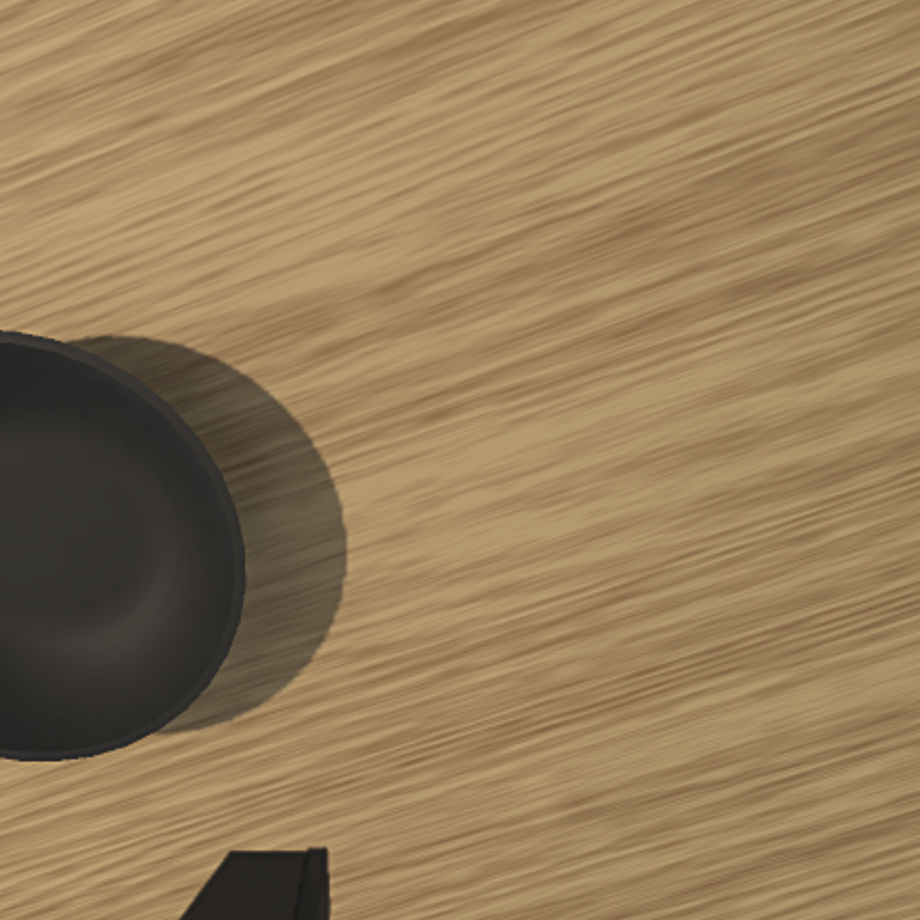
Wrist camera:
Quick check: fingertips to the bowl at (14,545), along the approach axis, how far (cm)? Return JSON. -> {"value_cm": 17.4}
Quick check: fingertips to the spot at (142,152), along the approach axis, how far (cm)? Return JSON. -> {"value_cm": 18.2}
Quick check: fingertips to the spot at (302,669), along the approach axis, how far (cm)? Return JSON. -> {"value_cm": 17.8}
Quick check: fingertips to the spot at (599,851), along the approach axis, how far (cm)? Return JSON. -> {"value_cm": 17.7}
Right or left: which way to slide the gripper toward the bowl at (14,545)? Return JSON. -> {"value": "left"}
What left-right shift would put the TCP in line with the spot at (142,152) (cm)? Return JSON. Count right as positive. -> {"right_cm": -10.5}
